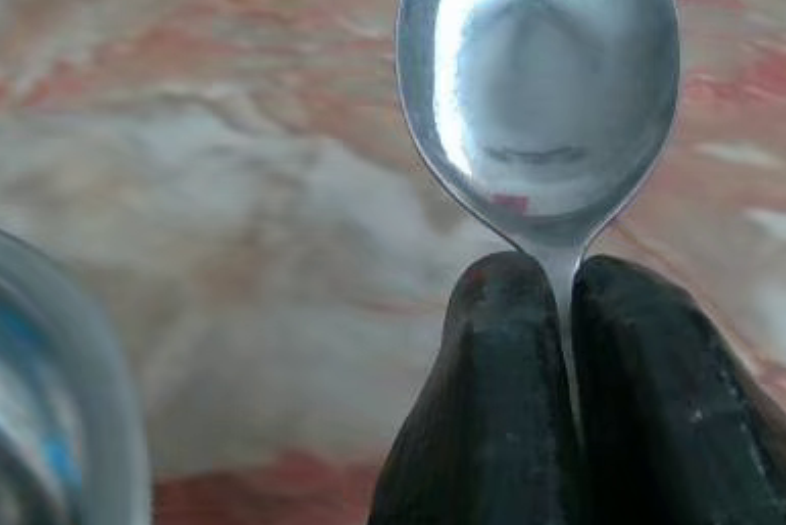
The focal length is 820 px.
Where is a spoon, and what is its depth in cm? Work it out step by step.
Pixel: (535, 43)
Opposite edges: (413, 136), (666, 136)
Span in pixels = 666 - 413 = 253 px
True span ≈ 3.6 cm
Depth = focal length · true span / span in pixels = 820 · 3.6 / 253 = 11.7 cm
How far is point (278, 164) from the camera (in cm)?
23.4
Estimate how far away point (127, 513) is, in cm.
11.8
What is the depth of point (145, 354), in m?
0.19
